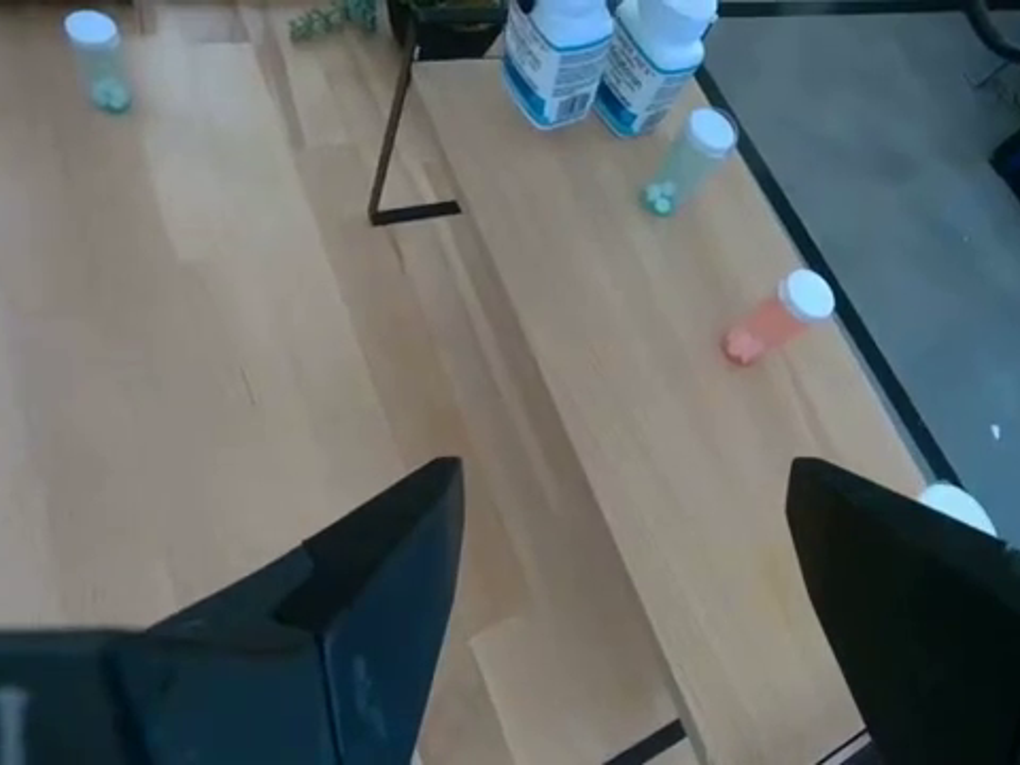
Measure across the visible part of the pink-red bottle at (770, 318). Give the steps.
Actual size: about 6.3 cm
Endpoints: (723, 348), (826, 284)
Size in the image = sqrt((826 - 723)^2 + (348 - 284)^2) = 121 px
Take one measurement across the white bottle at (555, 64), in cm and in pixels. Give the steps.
Actual size: about 5.3 cm
Endpoints: (504, 64), (604, 64)
Size in the image = 604 - 504 = 100 px
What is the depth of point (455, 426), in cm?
46.1
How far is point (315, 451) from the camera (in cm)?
42.3
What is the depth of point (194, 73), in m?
0.507
